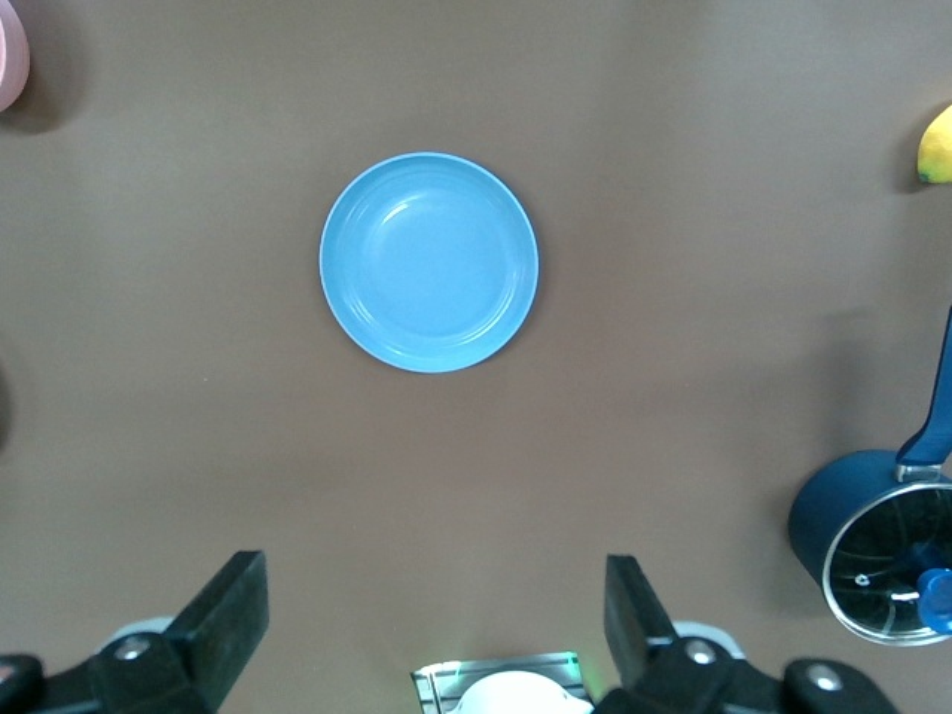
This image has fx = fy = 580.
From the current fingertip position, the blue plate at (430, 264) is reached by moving 3.2cm to the left, 10.5cm up and 39.2cm forward.
